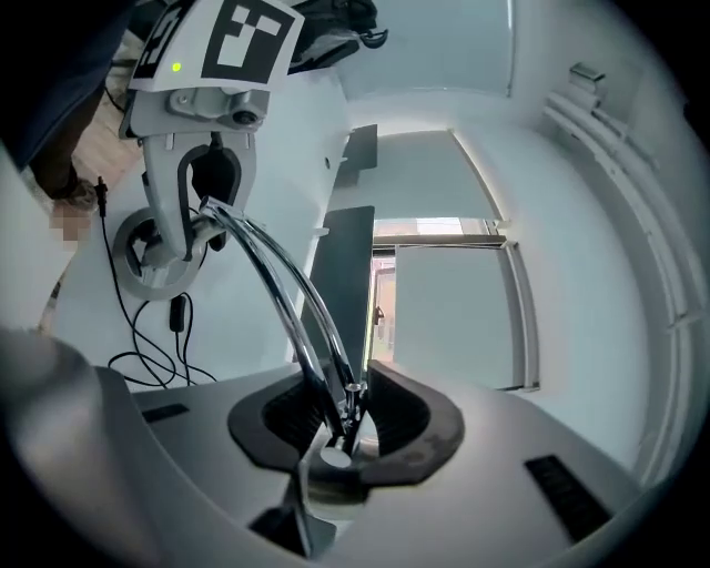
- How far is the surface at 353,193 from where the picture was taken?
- 106.1 centimeters
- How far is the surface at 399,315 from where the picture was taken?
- 74.6 centimeters
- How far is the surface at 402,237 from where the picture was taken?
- 93.0 centimeters
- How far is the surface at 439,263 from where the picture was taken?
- 79.3 centimeters
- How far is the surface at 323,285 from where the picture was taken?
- 61.1 centimeters
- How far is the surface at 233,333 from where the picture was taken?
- 33.9 centimeters
